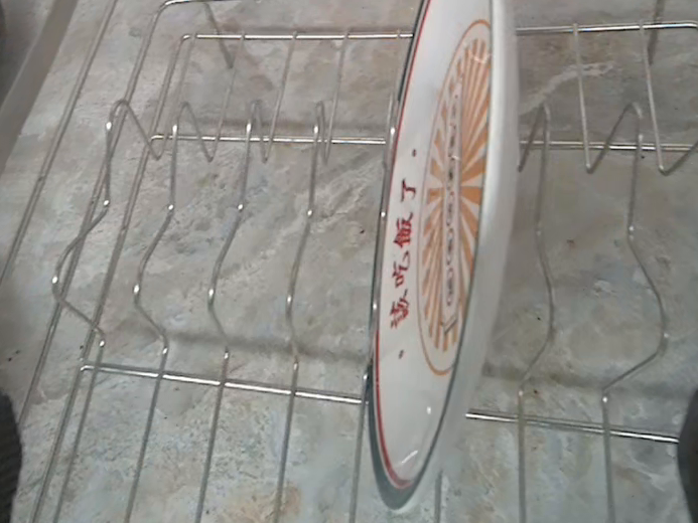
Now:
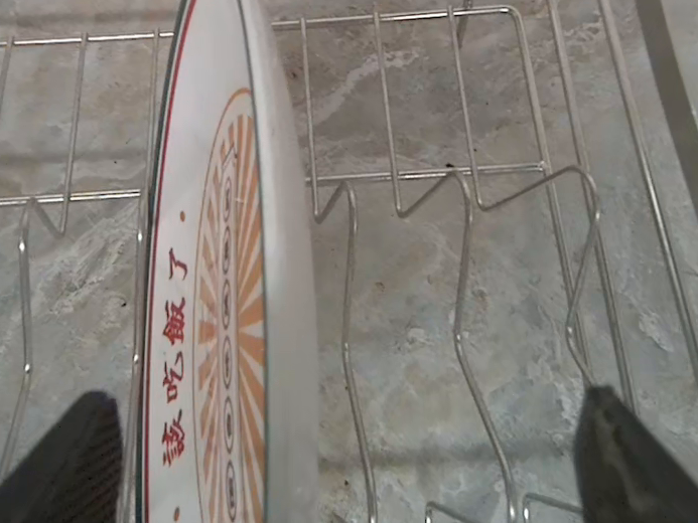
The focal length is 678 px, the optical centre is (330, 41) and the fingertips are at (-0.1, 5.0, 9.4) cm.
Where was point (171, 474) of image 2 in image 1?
[397, 332]
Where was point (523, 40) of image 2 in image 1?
out of view
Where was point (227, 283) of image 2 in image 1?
[452, 160]
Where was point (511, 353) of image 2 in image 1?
[692, 313]
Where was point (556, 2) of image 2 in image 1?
out of view
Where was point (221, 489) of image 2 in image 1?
[436, 329]
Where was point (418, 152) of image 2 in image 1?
[609, 140]
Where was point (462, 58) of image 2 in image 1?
[653, 72]
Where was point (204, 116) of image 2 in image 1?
[445, 43]
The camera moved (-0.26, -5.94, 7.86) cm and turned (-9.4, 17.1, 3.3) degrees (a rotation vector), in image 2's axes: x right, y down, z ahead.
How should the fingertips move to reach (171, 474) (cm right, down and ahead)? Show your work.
In image 1: (397, 332)
Lens distortion: small
Corrected for the turn = (397, 332) rotated by (9.4, -17.1, -3.3) degrees = (207, 212)
Shift in y = 212 - 474 = -262 px
Pixels from centre = 212 - 41 = 171 px
Depth = (focal length * move down - pixels from centre * move ahead) / shift = (678 * (-5.94) - 171 * 7.86) / (-262) = (-4027.32 - 1344.06) / (-262) = -5371.38 / (-262) = 20.5 cm
Right of the camera ~ -4.8 cm
Down from the camera ~ 12.2 cm
From the fingertips = (right, down, depth) - fingertips = (-4.8, 12.2, 20.5) - (-0.1, 5.0, 9.4) = (-4.7, 7.2, 11.1) cm
Would closing now pinch that exact spot? no
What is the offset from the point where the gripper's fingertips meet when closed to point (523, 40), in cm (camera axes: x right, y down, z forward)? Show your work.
In image 1: out of view, so can't triangulate
Depth ~ 28.8 cm
Right of the camera = (x - centre x) * depth / focal length = (523 - 330) * 28.8 / 678 = 8.2 cm
Down from the camera = (y - centre y) * depth / focal length = (40 - 41) * 28.8 / 678 = 0.0 cm
From the fingertips = (right, down, depth) - fingertips = (8.2, 0.0, 28.8) - (-0.1, 5.0, 9.4) = (8.3, -5.0, 19.4) cm
Would closing now pinch that exact spot? no
